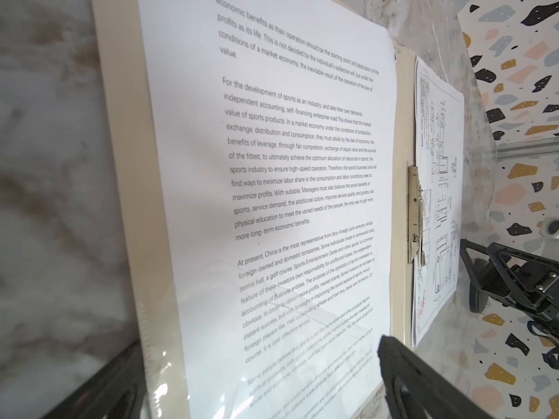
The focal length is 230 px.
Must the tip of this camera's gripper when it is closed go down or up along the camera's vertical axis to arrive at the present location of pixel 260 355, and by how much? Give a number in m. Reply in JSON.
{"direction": "down", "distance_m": 0.022}

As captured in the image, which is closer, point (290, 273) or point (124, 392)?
point (124, 392)

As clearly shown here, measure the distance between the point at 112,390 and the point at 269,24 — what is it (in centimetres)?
16.3

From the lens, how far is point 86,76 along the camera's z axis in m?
0.075

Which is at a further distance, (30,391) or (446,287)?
(446,287)

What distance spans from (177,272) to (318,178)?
0.102 meters

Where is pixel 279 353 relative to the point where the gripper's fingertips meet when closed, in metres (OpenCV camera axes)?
(0.007, 0.027, 0.047)

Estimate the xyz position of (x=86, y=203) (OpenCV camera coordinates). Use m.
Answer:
(-0.065, -0.002, 0.075)

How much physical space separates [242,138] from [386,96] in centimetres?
16.1

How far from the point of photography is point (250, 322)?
0.124 meters

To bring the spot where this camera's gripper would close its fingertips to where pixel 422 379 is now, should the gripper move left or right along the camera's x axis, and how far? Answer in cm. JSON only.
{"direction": "right", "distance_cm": 4.9}

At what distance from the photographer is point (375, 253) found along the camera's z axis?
0.219 meters

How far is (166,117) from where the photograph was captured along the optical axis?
0.303ft

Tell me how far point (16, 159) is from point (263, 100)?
0.330 feet

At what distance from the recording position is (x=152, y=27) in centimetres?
8.8

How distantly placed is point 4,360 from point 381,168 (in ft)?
0.800

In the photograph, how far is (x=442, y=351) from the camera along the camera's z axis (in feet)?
1.354

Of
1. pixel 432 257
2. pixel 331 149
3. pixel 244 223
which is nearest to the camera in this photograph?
pixel 244 223

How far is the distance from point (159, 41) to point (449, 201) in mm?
428

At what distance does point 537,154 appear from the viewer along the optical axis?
2.139 ft

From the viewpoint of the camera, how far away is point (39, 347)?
6.7cm

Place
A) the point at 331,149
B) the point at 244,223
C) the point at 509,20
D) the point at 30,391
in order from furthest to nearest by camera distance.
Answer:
the point at 509,20, the point at 331,149, the point at 244,223, the point at 30,391

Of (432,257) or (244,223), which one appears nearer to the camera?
(244,223)

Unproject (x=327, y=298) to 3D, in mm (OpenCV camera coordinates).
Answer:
(34, 60, 170)

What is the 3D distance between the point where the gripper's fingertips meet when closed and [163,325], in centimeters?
4.2

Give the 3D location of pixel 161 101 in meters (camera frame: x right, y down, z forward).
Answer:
(-0.047, -0.040, 0.091)

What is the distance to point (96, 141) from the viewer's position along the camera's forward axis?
0.077m
